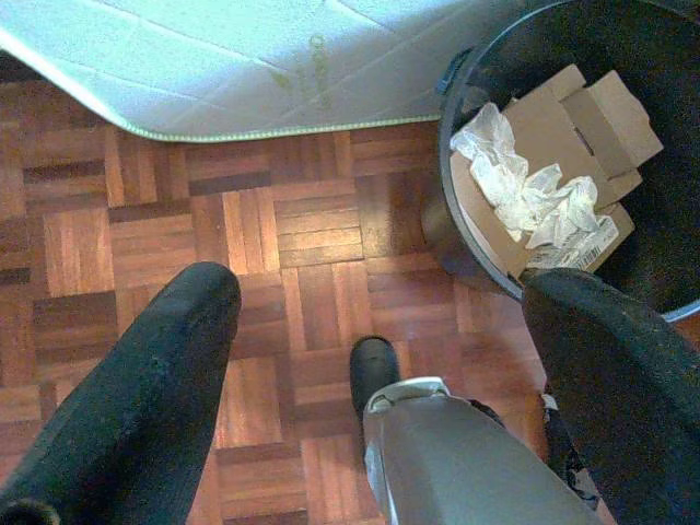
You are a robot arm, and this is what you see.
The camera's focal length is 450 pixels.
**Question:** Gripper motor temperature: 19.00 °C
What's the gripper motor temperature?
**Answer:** 19.00 °C

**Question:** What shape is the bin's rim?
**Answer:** The bin's rim is round.

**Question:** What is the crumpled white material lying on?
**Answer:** Brown cardboard

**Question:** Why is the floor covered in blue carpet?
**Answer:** The floor isn't blue carpet; it is reddish-brown wooden parquet.

**Question:** Determine whether the surface at (397, 324) or the surface at (585, 77) is closer to the camera.
**Answer:** The surface at (585, 77)

